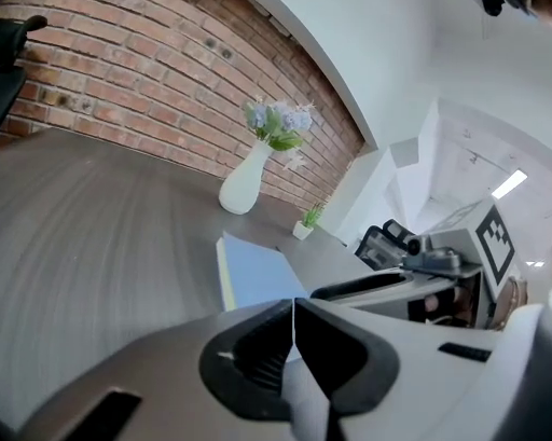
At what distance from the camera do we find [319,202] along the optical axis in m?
1.196

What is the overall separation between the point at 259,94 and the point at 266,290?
722 mm

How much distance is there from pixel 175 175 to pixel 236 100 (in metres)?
0.375

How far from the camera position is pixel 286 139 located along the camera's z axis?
37.2 centimetres

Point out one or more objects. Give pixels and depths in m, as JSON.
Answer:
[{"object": "book", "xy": [259, 276], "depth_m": 0.252}]

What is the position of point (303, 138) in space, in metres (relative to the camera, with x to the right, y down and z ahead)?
(0.144, -0.449, 0.821)

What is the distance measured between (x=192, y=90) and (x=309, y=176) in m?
0.767

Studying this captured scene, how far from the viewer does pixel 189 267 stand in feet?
0.675

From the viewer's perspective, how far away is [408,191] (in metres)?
1.995

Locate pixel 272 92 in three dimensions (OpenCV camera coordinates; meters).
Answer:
(-0.026, -0.554, 0.598)

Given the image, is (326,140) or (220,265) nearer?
(220,265)

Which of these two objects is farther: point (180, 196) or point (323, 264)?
point (323, 264)

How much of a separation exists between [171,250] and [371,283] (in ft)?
0.835

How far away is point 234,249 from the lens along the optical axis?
0.289 m

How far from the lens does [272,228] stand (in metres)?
0.501

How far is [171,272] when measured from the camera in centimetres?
18.4

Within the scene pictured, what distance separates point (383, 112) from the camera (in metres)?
0.834

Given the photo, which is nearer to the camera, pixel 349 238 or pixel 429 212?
pixel 349 238
